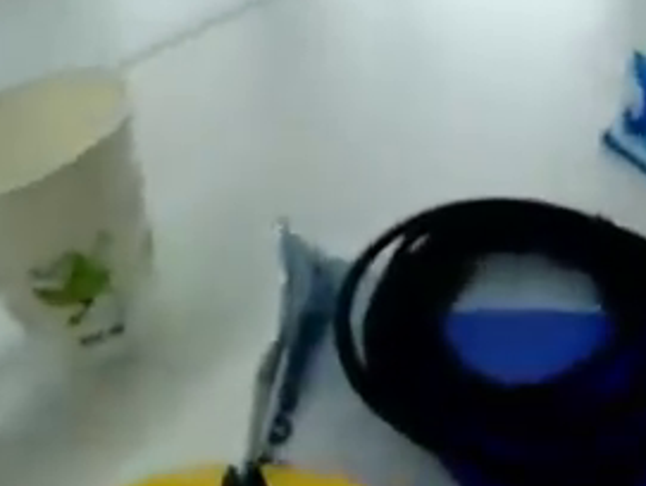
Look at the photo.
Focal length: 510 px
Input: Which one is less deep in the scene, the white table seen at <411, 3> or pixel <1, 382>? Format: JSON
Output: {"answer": "pixel <1, 382>"}
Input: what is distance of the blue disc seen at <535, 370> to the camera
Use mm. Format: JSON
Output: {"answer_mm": 134}
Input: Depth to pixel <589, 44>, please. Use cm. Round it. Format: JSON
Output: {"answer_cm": 35}
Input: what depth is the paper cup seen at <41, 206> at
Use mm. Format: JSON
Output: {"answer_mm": 101}
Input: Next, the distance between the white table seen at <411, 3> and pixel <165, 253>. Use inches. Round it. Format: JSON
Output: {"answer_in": 13}
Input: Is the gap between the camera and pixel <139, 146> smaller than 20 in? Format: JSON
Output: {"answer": true}
